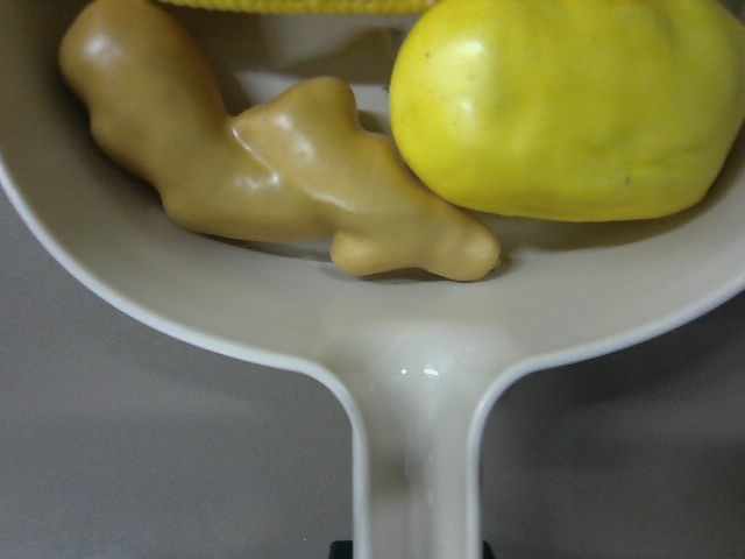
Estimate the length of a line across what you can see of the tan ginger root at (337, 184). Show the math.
True span ≈ 13.5 cm
Endpoints: (62, 70), (498, 251)
Span in the image = √((498 − 62)² + (251 − 70)²) = 472 px
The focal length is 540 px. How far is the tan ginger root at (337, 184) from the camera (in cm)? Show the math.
Distance = focal length × true span / span in the image = 540 × 13.5 / 472 = 15.4 cm
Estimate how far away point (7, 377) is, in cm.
18.7
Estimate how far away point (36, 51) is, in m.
0.15
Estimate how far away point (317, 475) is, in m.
0.19
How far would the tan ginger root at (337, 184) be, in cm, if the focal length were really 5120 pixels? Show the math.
Distance = focal length × true span / span in the image = 5120 × 13.5 / 472 = 146.4 cm
